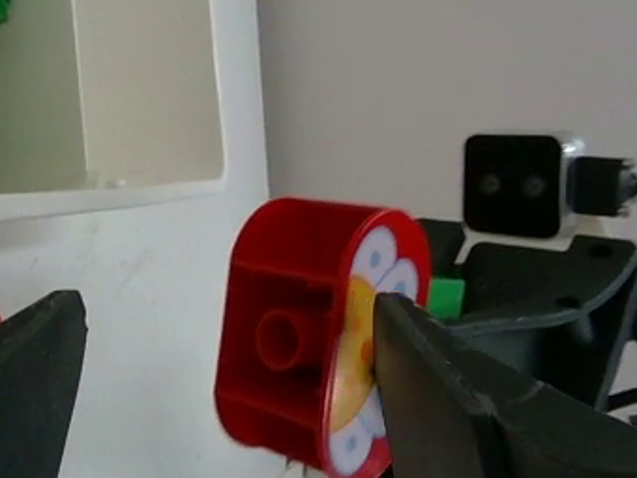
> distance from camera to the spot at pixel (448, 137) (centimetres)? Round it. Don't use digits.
seventy-five centimetres
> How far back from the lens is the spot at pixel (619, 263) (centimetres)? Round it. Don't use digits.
twenty-four centimetres
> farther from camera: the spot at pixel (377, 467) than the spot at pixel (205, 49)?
no
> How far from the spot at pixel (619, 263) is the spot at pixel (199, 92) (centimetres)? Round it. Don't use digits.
twenty-one centimetres
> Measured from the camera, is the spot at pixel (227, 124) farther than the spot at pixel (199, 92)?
yes
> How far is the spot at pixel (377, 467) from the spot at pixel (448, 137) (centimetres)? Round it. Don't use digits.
sixty-one centimetres
